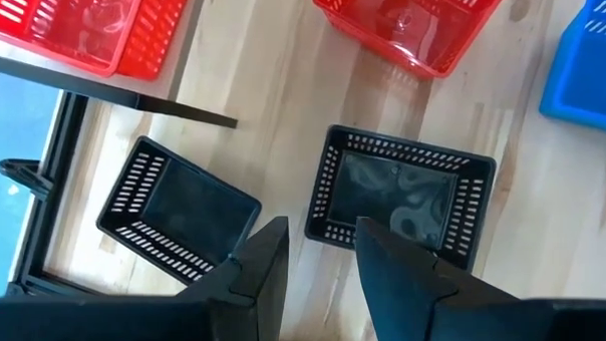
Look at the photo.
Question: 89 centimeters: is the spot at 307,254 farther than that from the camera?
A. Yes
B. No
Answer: B. No

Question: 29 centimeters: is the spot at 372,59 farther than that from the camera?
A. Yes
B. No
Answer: A. Yes

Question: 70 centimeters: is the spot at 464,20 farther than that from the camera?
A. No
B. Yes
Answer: A. No

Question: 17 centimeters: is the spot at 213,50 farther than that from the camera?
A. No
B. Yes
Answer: B. Yes

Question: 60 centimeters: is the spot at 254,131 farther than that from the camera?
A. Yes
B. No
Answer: B. No

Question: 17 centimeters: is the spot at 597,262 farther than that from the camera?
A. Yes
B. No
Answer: A. Yes

